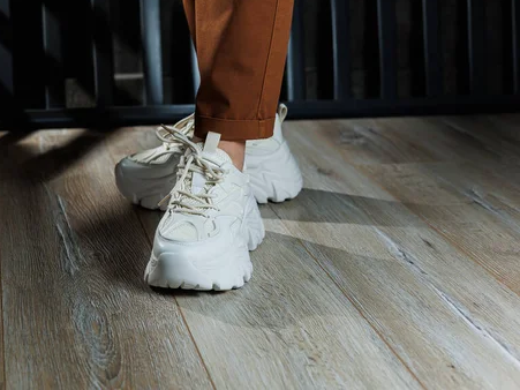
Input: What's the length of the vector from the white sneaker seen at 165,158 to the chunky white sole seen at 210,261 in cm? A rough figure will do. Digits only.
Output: 31
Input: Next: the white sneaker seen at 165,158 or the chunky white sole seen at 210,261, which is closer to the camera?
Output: chunky white sole
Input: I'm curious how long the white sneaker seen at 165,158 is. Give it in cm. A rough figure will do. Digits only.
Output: 26
